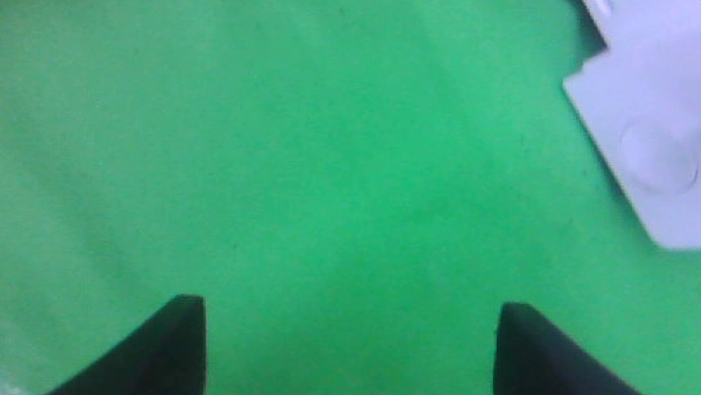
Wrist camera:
the round button at pixel [658, 160] span across: 3.3 centimetres.
